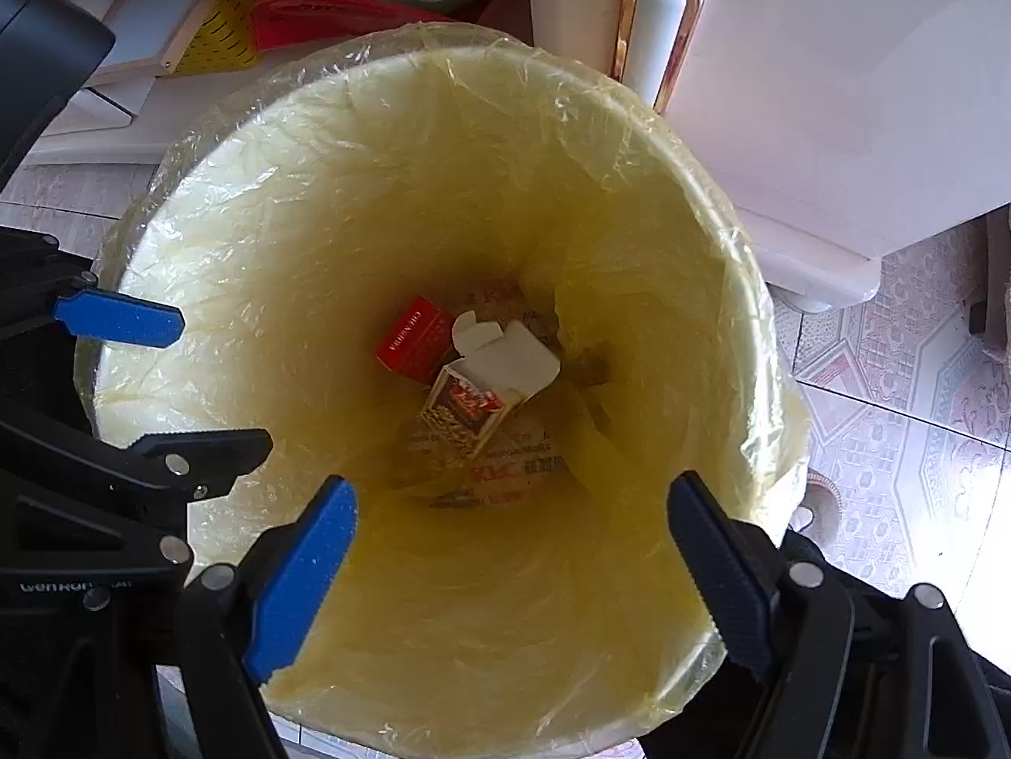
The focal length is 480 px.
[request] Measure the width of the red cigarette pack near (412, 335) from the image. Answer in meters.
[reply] 0.050 meters
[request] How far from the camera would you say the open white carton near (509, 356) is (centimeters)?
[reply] 35.1 centimeters
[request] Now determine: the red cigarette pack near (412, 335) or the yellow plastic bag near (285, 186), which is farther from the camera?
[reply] The red cigarette pack
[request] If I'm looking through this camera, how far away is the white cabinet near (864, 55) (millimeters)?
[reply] 116 millimeters
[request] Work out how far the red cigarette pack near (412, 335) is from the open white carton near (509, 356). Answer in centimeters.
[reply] 7.2 centimeters
